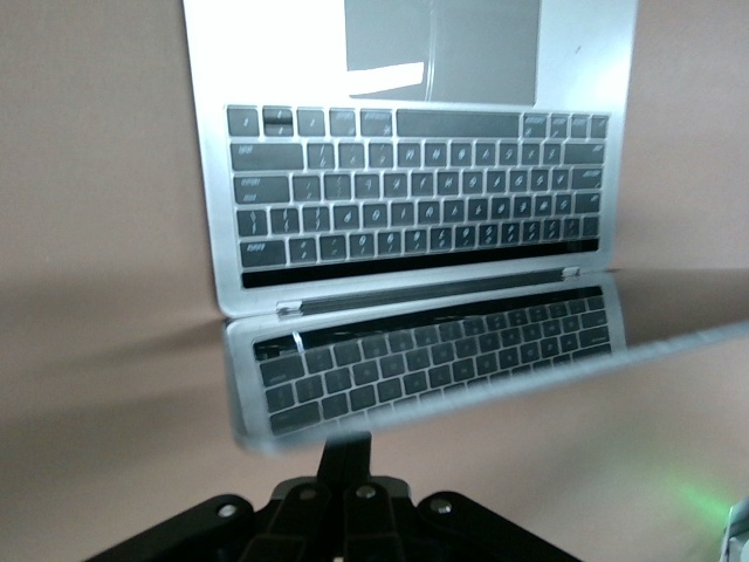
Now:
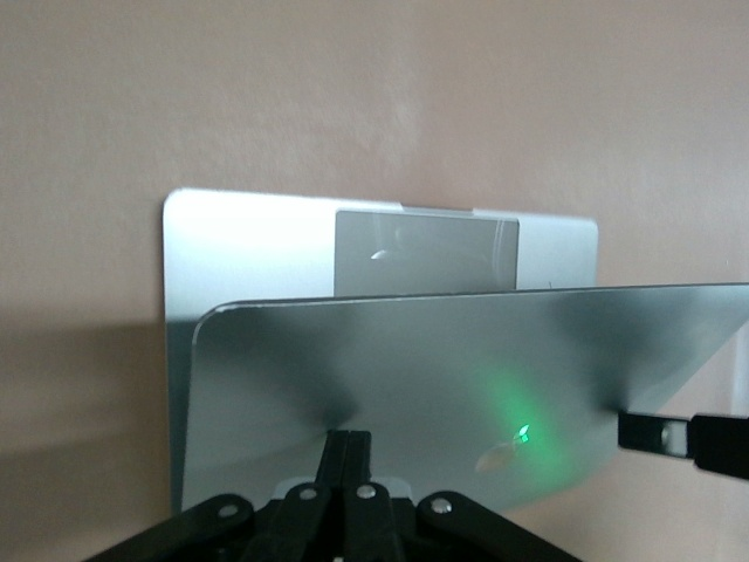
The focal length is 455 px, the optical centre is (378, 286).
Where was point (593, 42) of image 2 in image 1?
out of view
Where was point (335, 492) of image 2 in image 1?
on the gripper
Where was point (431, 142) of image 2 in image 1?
out of view
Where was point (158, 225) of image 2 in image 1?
out of view
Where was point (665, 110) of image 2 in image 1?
out of view
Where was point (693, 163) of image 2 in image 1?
out of view
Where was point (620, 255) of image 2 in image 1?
[669, 25]
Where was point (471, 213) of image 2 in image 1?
out of view
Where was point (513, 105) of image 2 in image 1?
out of view
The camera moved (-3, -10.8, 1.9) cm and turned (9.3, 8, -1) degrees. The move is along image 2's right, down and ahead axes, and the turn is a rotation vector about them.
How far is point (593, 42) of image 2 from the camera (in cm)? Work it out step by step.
In image 1: out of view, so can't triangulate
Estimated depth ≈ 33.3 cm
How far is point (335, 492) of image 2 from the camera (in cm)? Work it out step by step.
In image 1: it moves with the camera, so can't triangulate
Estimated depth ≈ 12.2 cm
